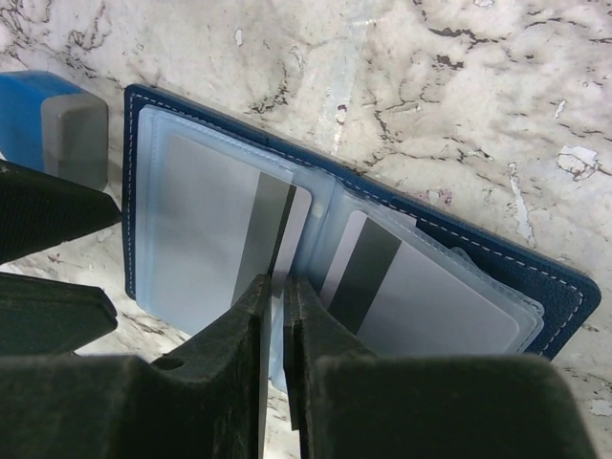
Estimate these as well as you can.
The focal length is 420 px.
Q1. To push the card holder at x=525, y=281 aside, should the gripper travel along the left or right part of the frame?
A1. Right.

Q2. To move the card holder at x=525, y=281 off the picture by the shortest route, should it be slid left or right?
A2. Right.

